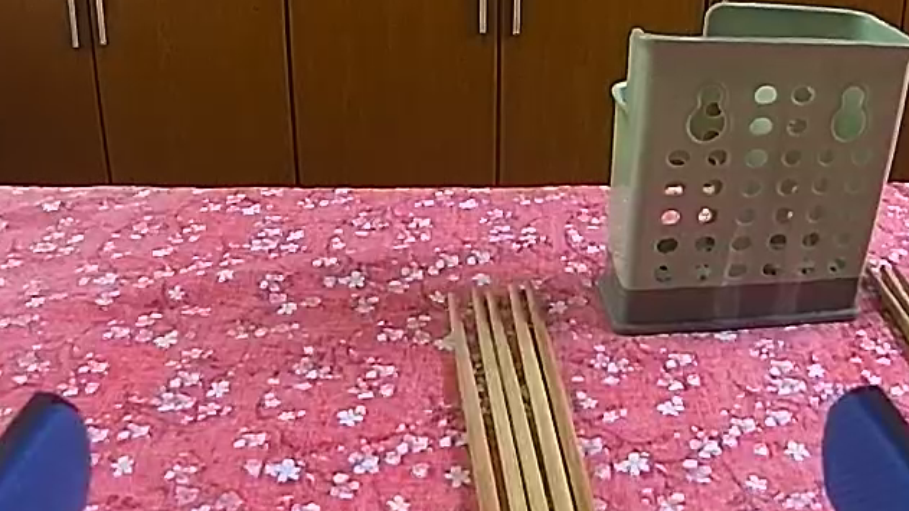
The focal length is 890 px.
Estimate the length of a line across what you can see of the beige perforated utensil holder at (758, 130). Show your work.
Physical span ~ 15.5 cm
Edge pixels: (749, 325), (768, 4)
Apparent span = sqrt((768 - 749)**2 + (325 - 4)**2) = 322 px
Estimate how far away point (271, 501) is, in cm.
29.4
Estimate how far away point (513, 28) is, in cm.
155.7
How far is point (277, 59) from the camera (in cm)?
156.8
